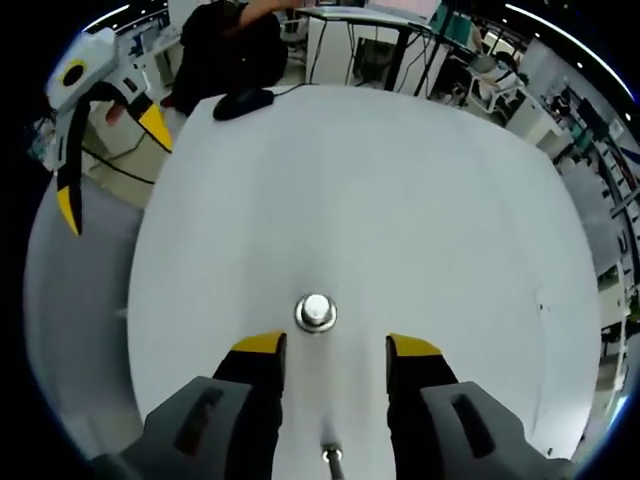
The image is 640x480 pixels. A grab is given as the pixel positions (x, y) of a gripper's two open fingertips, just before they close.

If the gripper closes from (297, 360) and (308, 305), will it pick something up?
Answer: No

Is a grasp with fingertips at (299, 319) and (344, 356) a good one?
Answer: No

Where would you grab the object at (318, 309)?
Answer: [[302, 339], [329, 278]]

